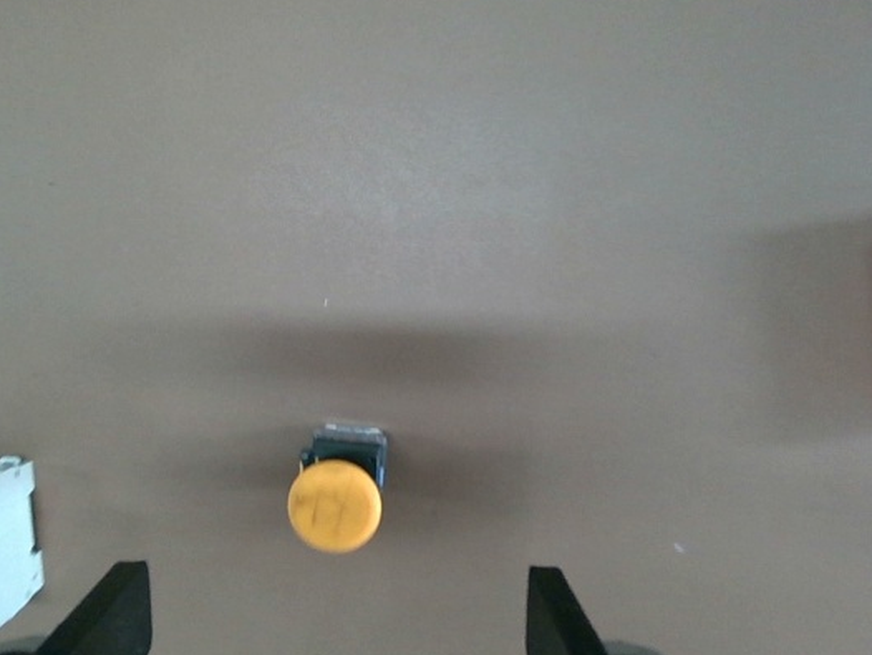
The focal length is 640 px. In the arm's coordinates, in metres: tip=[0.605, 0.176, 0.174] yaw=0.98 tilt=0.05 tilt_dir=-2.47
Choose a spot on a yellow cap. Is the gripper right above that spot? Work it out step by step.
Yellow cap: at (334, 503)
Going straight down, the gripper lands at: (376, 440)
Gap right in the image ≈ -0.015 m
Gap up in the image ≈ -0.014 m
Image right, in the arm's axes = (cos(yaw), sin(yaw)) = (cos(0.98), sin(0.98)) = (0.557, 0.830)
Image up, in the arm's axes = (-sin(yaw), cos(yaw)) = (-0.830, 0.557)
Move = gap right × image right + gap up × image up = -0.015 × (0.557, 0.830) + (-0.014) × (-0.830, 0.557) = (0.003, -0.020) m
Target = tip + move = (0.605, 0.176) + (0.003, -0.020) = (0.608, 0.156) m
Distance to move = √(0.003² + (-0.020)²) = 0.02022 m
Lined up (within 0.02 m)? 0.02022 ≥ 0.02, so no
